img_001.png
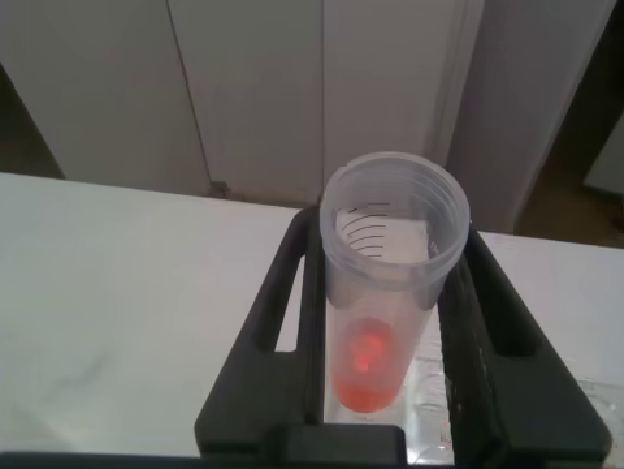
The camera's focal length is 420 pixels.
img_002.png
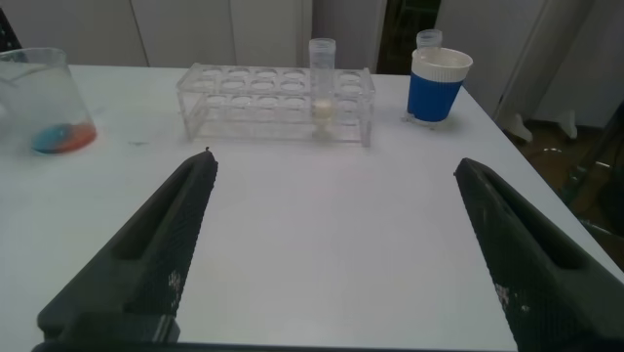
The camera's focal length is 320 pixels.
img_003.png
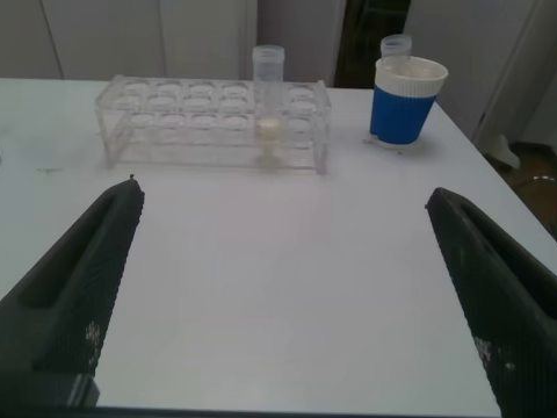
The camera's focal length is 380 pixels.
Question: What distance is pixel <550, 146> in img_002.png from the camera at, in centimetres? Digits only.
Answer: 166.6

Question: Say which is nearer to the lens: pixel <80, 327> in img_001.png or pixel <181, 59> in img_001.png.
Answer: pixel <80, 327> in img_001.png

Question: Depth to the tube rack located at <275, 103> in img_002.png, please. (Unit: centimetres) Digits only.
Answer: 38.7

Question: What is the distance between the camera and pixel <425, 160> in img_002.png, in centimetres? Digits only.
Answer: 39.1

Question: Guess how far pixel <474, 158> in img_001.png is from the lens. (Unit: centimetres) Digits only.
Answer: 108.9

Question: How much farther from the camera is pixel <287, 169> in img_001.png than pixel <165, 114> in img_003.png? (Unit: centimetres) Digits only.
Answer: 95.9

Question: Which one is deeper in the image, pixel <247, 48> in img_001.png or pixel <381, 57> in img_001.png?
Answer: pixel <247, 48> in img_001.png

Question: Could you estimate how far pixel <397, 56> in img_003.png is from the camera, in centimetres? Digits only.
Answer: 42.6

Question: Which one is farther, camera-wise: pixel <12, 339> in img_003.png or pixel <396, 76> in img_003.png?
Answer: pixel <396, 76> in img_003.png

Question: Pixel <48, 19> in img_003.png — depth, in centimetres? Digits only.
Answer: 124.5

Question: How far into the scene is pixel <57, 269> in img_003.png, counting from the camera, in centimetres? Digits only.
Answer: 8.2

